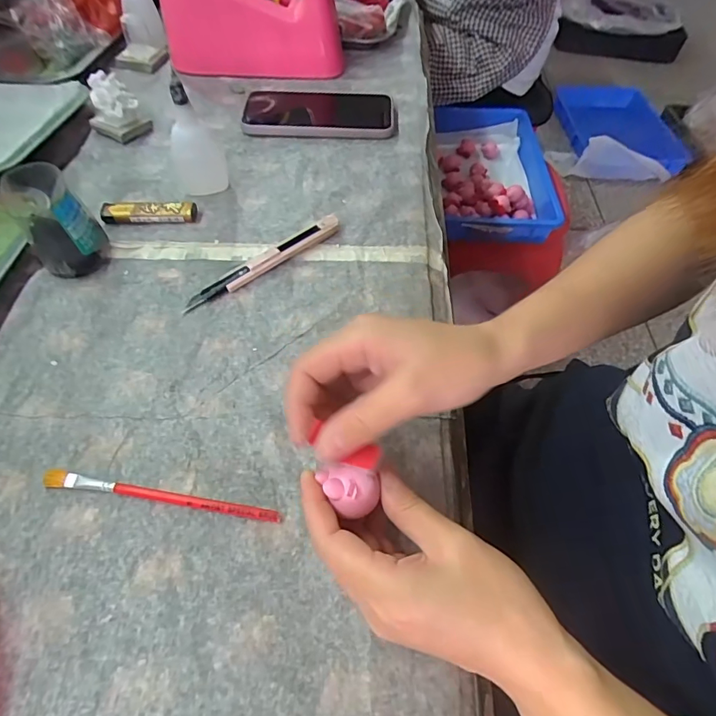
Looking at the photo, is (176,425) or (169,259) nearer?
(176,425)

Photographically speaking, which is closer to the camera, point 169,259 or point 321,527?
point 321,527

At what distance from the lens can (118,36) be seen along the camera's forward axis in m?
0.57

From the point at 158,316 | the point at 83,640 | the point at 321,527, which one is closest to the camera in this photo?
the point at 321,527

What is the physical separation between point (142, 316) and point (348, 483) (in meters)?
0.23

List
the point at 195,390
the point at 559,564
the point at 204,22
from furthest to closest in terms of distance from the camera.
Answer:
the point at 204,22
the point at 559,564
the point at 195,390

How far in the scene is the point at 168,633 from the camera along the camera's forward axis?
230 millimetres

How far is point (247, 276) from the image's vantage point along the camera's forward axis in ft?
1.18

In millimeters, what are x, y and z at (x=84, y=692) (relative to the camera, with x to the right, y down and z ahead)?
(-132, 161, 217)

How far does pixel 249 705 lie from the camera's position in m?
0.21

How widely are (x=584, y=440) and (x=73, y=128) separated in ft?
1.94

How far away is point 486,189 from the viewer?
826 millimetres

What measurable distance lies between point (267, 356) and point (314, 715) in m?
0.21

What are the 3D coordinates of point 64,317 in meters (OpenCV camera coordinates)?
(-0.223, -0.031, 0.342)

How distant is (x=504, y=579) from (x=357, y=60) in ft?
2.03

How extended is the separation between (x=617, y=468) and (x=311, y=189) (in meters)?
0.38

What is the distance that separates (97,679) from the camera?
8.66 inches

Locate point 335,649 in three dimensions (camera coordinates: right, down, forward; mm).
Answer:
(-11, 147, 227)

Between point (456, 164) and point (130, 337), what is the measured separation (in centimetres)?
79.0

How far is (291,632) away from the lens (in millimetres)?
231

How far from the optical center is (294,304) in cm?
35.2

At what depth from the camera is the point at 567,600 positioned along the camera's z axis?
36.4cm
